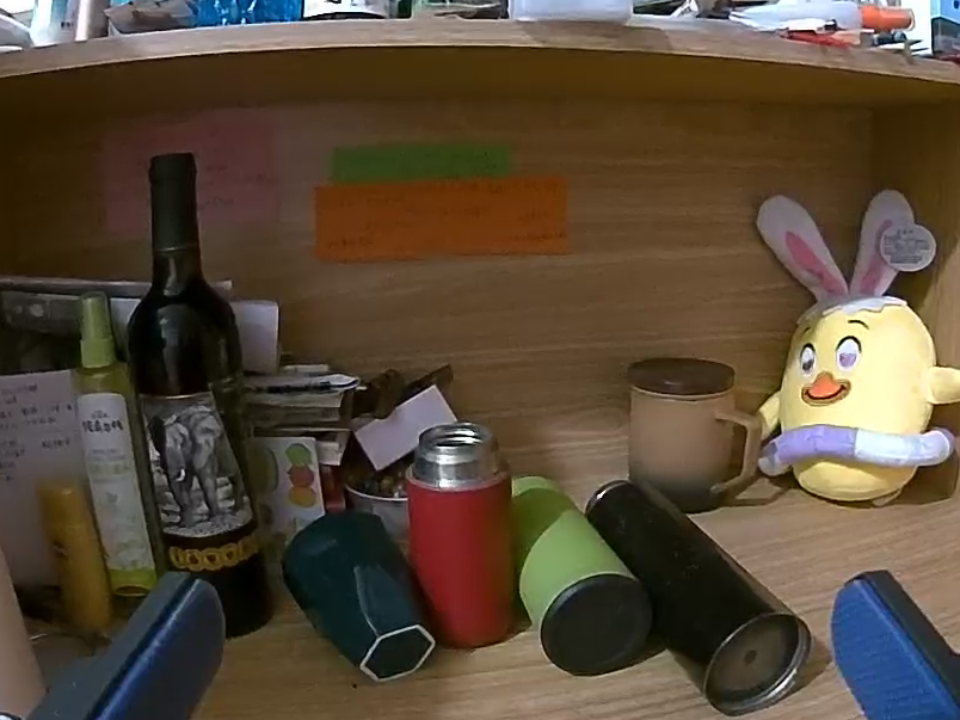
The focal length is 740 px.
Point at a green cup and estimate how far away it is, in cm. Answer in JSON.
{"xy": [585, 602], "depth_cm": 37.8}
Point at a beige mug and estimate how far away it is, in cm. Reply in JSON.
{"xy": [684, 419], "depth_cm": 57.4}
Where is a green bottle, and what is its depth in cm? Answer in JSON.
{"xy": [108, 413], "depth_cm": 39.7}
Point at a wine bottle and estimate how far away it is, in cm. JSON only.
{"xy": [186, 365], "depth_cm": 38.0}
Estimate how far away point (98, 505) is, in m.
0.408
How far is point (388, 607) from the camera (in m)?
0.381
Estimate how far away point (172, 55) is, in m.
0.320
